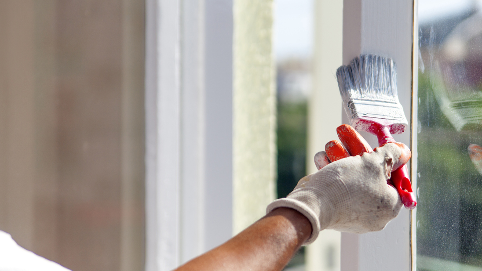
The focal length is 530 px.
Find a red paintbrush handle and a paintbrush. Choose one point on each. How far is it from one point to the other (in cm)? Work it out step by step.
Red paintbrush handle: at (398, 173), depth: about 63.1 cm
Paintbrush: at (375, 107), depth: about 64.8 cm
Gap across the image: about 8.2 cm
Depth gap = 64.8 - 63.1 = 1.7 cm
Distance = sqrt(gap across the image^2 + depth gap^2) = sqrt(8.2^2 + 1.7^2) = 8.4 cm
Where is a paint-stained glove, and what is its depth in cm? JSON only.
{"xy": [349, 190], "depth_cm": 59.1}
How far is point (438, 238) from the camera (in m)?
0.678
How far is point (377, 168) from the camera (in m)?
0.599
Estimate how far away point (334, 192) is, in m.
0.589
